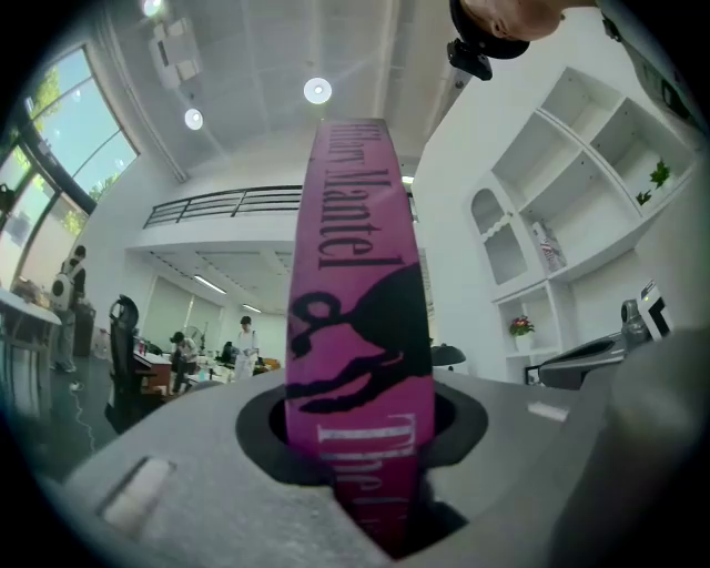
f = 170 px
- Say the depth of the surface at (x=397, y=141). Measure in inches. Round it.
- 117 in
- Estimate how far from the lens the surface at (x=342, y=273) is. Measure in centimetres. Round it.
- 7 cm
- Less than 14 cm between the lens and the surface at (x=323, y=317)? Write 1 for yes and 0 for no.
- 1
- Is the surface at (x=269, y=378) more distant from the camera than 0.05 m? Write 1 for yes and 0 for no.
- 1
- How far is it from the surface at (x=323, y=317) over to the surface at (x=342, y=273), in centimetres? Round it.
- 2 cm
